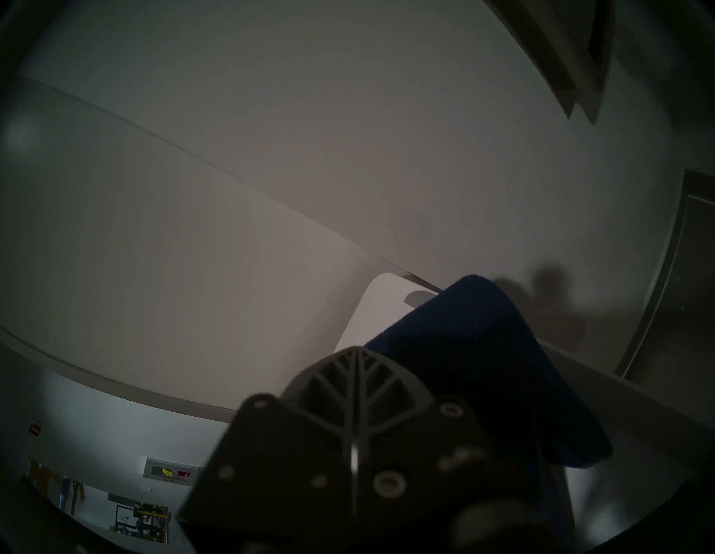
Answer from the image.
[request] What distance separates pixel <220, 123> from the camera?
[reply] Approximately 17.3 centimetres.
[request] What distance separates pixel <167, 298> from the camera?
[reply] Approximately 44.5 centimetres.
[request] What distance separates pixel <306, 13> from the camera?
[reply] Approximately 16.6 centimetres.
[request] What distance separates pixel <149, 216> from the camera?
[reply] Approximately 39.9 centimetres.
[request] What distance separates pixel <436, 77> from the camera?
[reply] Approximately 22.0 centimetres.
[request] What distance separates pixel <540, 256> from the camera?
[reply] Approximately 36.1 centimetres.
